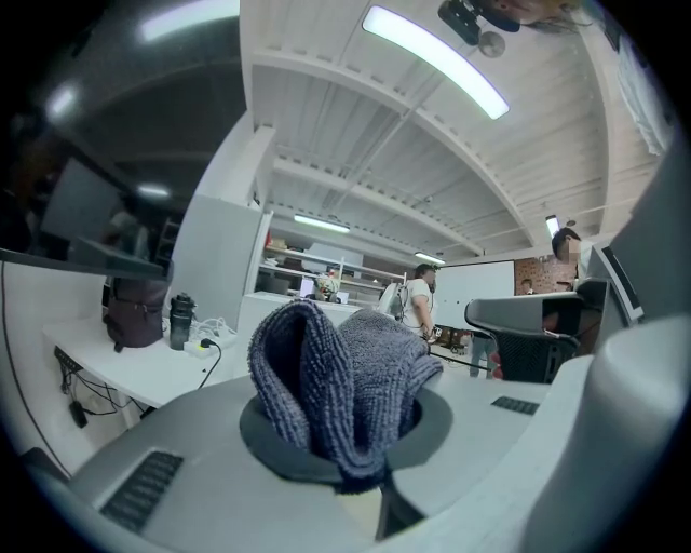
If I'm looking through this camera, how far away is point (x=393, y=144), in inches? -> 64.5 inches
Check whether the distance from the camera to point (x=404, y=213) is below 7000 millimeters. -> Yes
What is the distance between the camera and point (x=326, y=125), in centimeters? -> 150.3 centimeters
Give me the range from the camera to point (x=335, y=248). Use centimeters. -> 442.0 centimeters
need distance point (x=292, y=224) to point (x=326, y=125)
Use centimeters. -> 267.7 centimeters
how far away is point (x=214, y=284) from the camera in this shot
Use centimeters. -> 79.4 centimeters
